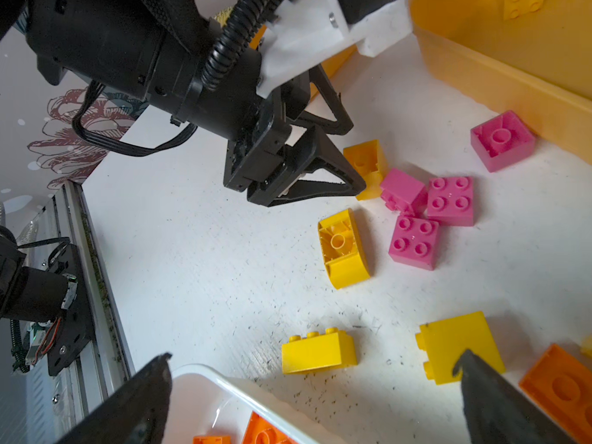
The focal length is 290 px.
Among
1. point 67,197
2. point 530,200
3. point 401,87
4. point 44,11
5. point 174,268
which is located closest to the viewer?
point 44,11

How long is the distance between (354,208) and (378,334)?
0.107 m

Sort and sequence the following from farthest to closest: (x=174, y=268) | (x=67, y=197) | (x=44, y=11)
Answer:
(x=67, y=197) → (x=174, y=268) → (x=44, y=11)

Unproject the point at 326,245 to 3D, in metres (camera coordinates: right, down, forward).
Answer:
(0.028, 0.018, 0.257)

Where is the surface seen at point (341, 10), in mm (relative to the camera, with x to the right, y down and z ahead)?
(23, -98, 136)

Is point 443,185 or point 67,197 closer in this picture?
point 443,185

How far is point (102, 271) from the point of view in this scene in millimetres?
463

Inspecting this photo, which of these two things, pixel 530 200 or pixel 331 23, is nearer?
pixel 331 23

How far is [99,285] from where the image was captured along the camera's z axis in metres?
0.452

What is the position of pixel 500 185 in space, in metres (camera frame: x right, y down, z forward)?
(0.162, -0.027, 0.217)

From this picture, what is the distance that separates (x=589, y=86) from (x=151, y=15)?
1.005 feet

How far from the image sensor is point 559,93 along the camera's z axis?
0.157 meters

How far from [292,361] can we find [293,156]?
0.458 feet

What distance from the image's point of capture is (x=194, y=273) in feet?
1.172

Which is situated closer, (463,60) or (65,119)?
(463,60)

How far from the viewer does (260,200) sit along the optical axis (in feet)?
0.670

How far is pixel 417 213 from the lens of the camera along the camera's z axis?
229 mm

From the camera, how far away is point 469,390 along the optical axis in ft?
0.286

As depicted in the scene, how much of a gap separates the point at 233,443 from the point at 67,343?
296 mm

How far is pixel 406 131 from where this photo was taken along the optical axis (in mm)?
279

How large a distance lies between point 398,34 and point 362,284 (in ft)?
0.576

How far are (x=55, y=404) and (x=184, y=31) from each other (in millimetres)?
443

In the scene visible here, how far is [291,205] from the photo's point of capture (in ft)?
1.047
